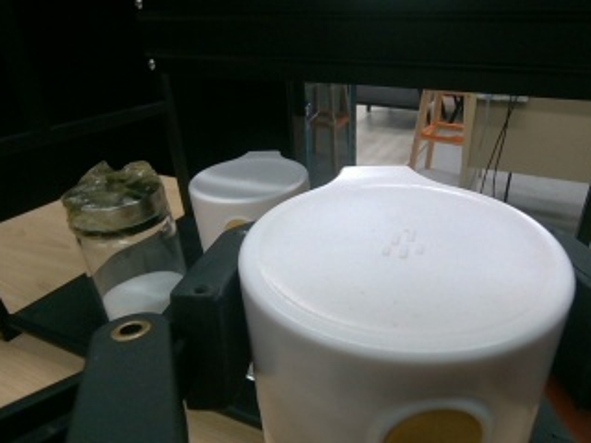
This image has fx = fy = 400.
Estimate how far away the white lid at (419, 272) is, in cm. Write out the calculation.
Actual span ≈ 5.1 cm
Opposite edges: (259, 219), (562, 320)
Span in pixels = sqrt((562 - 259)^2 + (320 - 219)^2) = 319 px
Distance from the camera = focal length * actual span / span in pixels = 400 * 5.1 / 319 = 6.4 cm
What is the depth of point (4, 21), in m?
0.261
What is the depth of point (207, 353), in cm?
6.4
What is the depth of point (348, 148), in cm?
216.8
